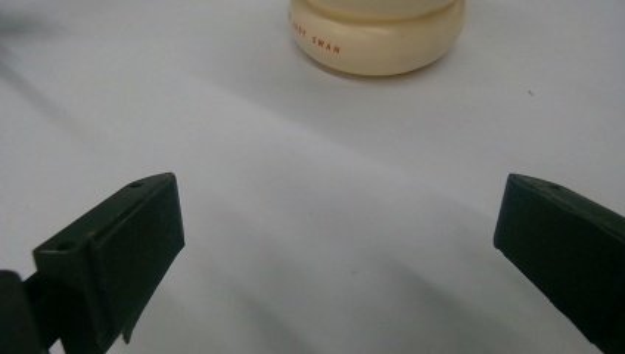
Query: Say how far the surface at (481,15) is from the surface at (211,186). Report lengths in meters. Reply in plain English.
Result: Straight-line distance, the surface at (481,15) to the surface at (211,186): 0.213 meters.
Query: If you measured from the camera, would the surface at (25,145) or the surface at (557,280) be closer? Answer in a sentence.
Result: Comparing the surface at (25,145) and the surface at (557,280), the smaller distance from the camera belongs to the surface at (557,280).
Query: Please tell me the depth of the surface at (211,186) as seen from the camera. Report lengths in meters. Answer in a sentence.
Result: By my estimate, the surface at (211,186) is 0.142 meters from the camera.
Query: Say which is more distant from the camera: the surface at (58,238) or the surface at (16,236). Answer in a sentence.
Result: As for the surface at (58,238) and the surface at (16,236), the farther away is the surface at (16,236).
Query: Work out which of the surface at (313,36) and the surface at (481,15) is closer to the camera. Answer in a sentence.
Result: In this photo, of the surface at (313,36) and the surface at (481,15), the one closer to the camera is the surface at (313,36).
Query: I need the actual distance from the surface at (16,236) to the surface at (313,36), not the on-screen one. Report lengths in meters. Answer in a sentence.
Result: The surface at (16,236) and the surface at (313,36) sit about 0.161 meters from each other.
